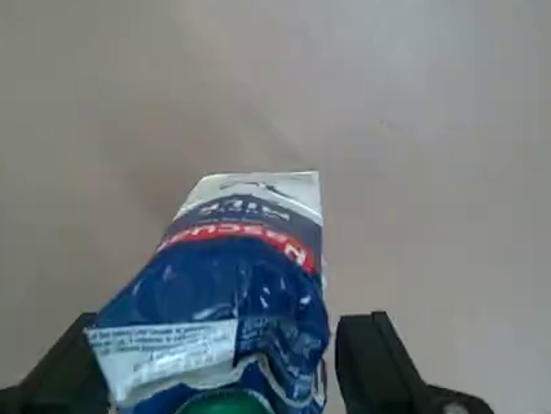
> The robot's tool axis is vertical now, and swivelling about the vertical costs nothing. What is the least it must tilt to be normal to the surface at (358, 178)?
0°.
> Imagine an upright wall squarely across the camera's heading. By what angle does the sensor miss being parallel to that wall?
77°.
